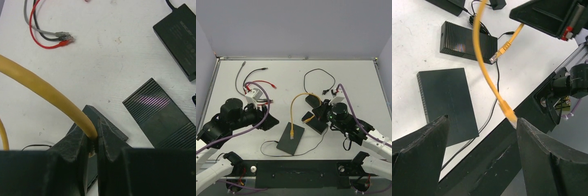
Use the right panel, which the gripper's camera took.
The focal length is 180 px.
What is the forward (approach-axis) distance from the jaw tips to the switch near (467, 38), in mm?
288 millimeters from the fingertips.
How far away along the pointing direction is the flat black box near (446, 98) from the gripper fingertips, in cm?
15.3 centimeters.
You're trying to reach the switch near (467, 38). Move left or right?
Looks like left.
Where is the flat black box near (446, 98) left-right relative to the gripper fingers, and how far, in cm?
About 8.2 centimeters left, I think.
